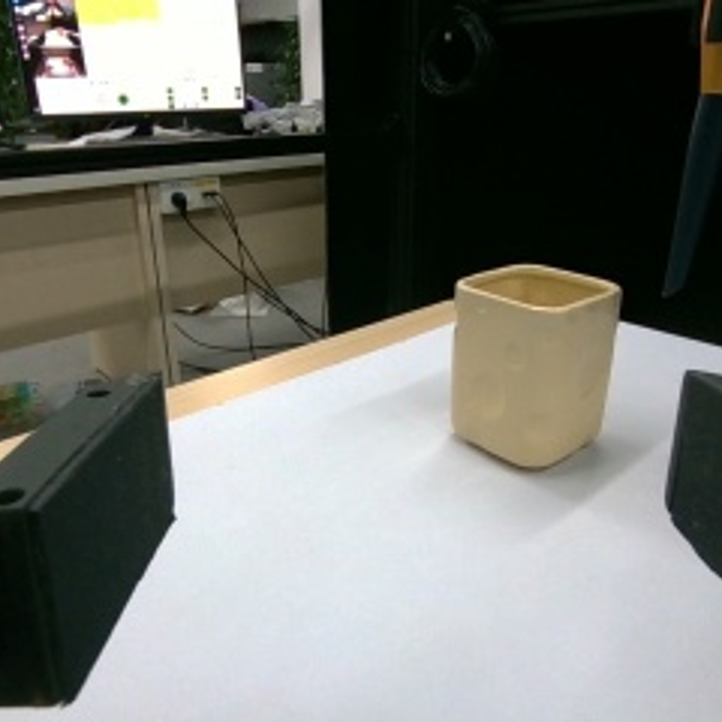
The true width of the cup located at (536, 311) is 100 mm.
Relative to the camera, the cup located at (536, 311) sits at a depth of 368 mm.
